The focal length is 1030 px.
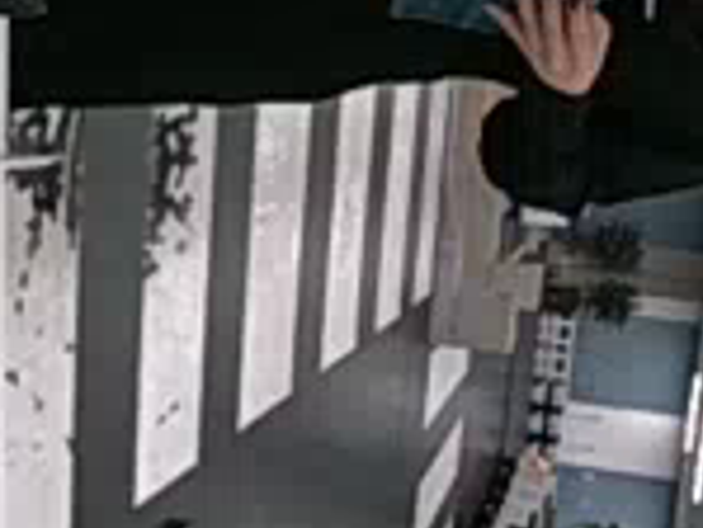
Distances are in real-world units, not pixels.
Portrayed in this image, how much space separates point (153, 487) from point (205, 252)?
68.1 cm

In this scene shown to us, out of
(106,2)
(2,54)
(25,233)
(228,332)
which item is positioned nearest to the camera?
(2,54)

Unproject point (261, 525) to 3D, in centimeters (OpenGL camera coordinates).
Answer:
(-32.6, -97.0, -377.4)

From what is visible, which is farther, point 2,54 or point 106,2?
point 106,2

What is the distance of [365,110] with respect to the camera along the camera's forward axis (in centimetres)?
455.2

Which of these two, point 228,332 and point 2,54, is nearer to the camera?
point 2,54

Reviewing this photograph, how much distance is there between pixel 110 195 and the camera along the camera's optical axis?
2434 millimetres

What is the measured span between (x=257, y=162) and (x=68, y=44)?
222.7cm

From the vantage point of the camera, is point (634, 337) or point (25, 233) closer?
point (25, 233)

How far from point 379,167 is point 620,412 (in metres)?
6.765

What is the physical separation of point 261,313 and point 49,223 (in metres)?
1.391

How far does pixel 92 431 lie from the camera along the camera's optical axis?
2.470 meters

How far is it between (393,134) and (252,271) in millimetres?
1923

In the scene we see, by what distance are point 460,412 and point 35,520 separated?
646.9cm

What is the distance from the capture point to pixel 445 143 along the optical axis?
6537 mm

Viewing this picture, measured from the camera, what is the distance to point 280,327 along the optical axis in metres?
3.724

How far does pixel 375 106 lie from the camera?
472.0cm

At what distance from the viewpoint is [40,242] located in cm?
216.2

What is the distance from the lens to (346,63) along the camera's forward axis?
110.4 cm

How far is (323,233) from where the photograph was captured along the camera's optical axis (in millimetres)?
4118

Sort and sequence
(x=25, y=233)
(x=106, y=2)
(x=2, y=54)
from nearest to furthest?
(x=2, y=54), (x=106, y=2), (x=25, y=233)

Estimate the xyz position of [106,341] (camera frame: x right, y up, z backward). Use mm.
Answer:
(-582, -189, -2492)

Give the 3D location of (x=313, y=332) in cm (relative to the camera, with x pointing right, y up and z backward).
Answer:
(-14.5, -28.0, -415.6)
